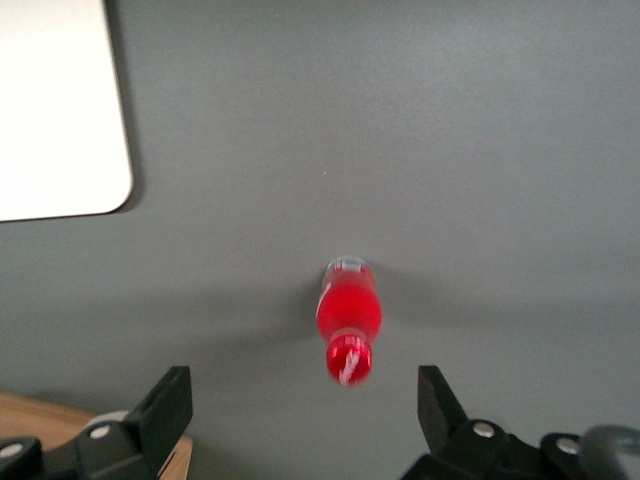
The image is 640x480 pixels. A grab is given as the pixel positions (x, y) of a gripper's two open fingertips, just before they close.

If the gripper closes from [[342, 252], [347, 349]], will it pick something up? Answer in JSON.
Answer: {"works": false, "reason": "finger_hits_object"}

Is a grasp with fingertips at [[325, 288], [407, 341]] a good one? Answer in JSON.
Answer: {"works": false, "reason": "slips"}

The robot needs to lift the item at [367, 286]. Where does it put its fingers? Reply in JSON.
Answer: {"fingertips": [[307, 331], [389, 335]]}

